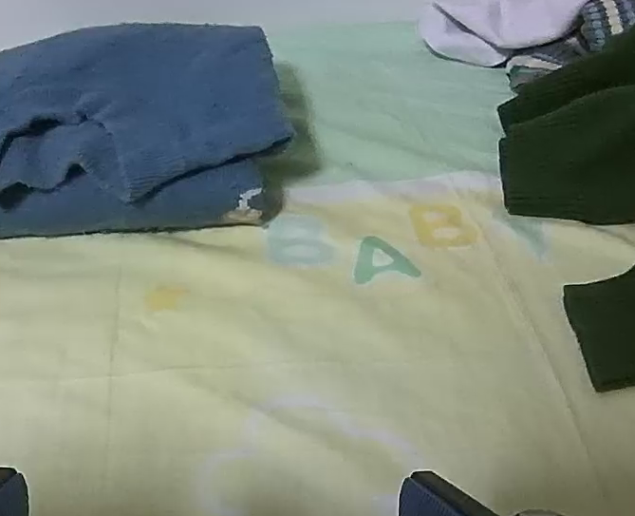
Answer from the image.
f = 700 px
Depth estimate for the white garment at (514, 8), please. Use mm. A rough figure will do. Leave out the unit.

535

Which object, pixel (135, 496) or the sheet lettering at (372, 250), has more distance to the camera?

sheet lettering at (372, 250)

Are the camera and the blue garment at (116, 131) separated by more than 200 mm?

yes

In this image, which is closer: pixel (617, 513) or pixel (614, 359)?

pixel (617, 513)

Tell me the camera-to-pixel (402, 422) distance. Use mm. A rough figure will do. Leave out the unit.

305

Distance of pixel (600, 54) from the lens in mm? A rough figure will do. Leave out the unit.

423

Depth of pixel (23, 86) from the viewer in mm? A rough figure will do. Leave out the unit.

418

